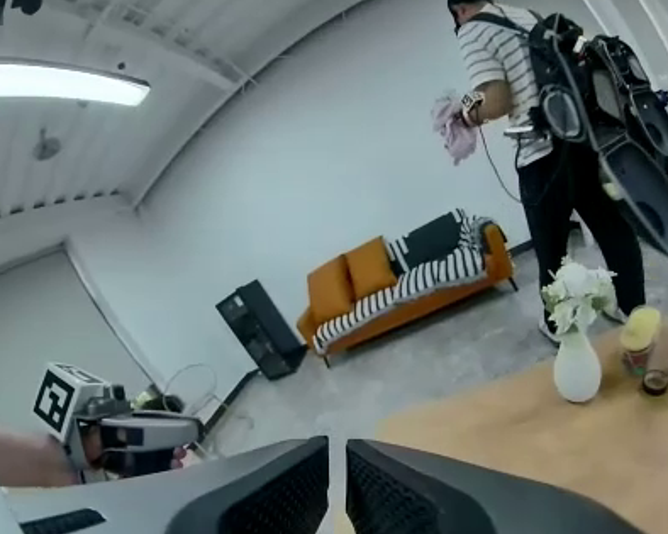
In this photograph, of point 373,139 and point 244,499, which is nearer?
point 244,499

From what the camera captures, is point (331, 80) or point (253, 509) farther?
point (331, 80)

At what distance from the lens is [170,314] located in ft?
8.374

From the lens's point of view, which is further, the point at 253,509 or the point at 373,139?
the point at 373,139

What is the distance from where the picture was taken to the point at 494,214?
2.036 m

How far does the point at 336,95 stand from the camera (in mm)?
2092

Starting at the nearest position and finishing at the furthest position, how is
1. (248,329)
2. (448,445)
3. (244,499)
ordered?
(244,499)
(448,445)
(248,329)

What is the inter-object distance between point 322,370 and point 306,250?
1.145 meters

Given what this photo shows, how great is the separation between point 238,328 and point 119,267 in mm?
1466

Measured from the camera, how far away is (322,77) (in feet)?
6.791

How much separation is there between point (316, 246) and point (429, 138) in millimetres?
1379

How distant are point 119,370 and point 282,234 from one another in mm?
2104

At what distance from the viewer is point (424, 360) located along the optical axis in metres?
1.527

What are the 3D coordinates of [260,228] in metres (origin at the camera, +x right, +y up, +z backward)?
(-0.725, 0.396, -2.513)

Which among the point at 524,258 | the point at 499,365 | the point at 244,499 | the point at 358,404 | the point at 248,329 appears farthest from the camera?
the point at 248,329

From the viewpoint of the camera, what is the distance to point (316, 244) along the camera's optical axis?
2.444 metres

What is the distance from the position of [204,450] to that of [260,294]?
164.4 centimetres

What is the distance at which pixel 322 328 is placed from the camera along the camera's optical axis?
2068 mm

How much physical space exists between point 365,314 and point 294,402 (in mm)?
967

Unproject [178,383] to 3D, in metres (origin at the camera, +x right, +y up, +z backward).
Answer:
(-1.615, -1.151, -2.223)

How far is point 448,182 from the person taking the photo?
207.1 centimetres

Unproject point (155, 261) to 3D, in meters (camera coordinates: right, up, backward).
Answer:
(-2.096, 0.122, -2.696)

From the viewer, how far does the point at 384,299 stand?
6.156 feet
